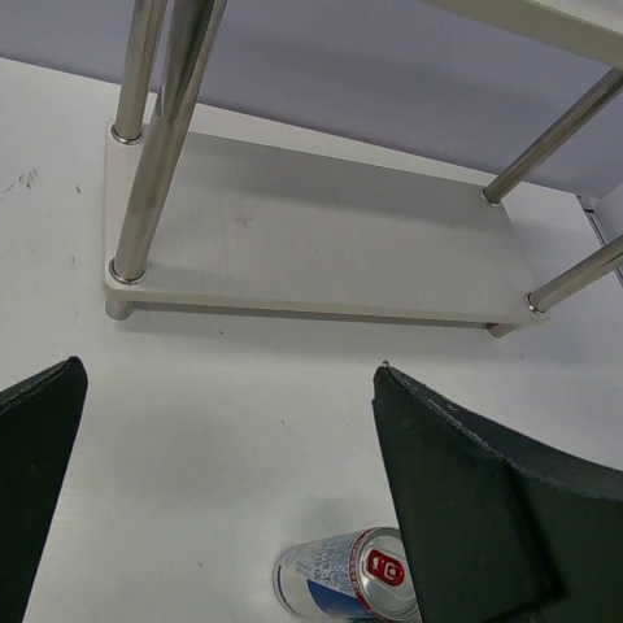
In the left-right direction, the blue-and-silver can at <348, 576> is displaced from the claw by 6.8 centimetres to the right.
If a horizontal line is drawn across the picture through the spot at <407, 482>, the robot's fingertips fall above it.
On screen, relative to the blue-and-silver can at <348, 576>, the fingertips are higher.
